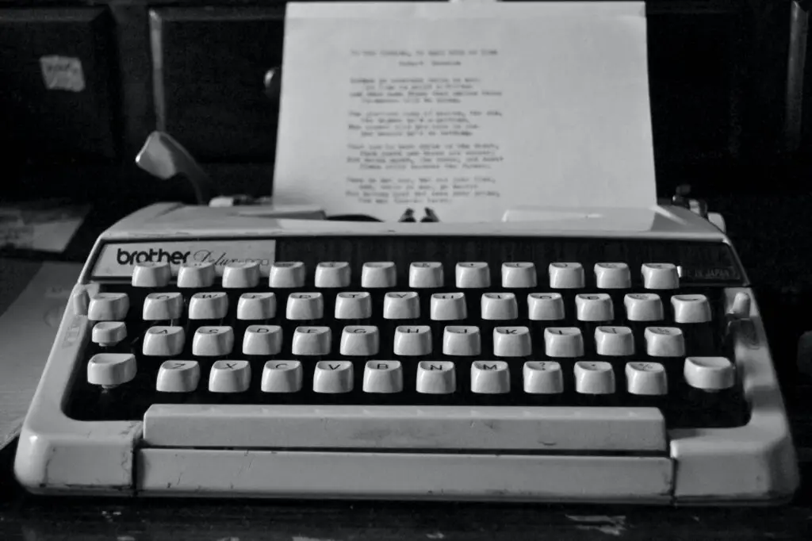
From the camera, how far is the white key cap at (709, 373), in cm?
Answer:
42.8 cm
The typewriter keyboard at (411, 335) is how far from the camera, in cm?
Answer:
44.0 cm
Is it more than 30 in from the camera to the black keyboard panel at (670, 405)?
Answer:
no
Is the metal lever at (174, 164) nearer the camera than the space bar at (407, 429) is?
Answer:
no
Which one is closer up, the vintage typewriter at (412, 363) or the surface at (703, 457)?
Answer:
the surface at (703, 457)
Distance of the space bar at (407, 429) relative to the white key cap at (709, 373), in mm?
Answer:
114 mm
